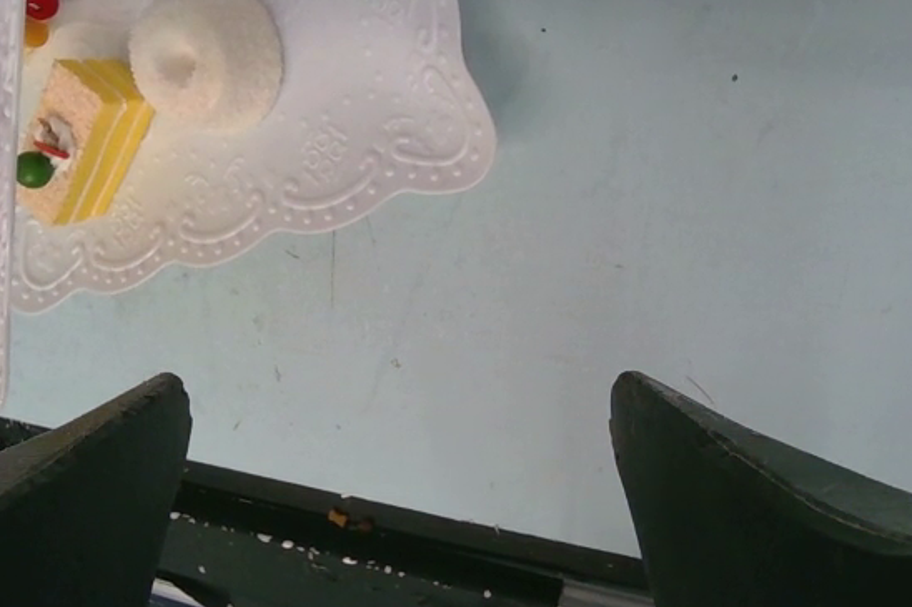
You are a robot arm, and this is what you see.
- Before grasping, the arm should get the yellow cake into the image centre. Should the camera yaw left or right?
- left
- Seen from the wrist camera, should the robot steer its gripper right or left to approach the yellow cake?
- left
